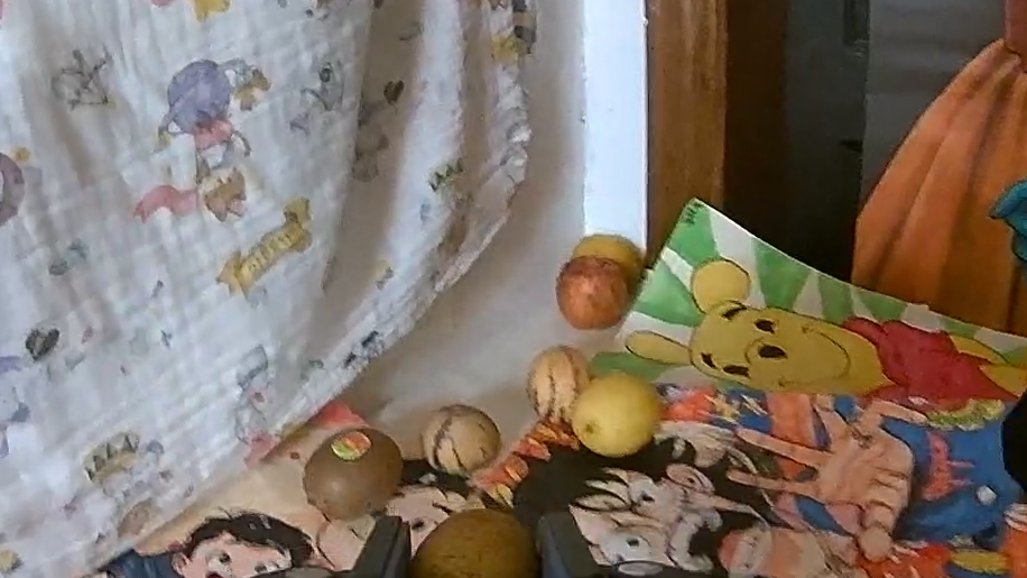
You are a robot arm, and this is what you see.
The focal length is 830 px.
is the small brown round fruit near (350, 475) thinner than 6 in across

yes

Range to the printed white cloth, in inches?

12.7 in

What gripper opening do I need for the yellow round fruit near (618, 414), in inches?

2.2 in

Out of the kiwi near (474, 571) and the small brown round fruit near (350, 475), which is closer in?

the kiwi

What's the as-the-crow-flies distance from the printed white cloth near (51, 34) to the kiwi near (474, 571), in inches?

12.4 in

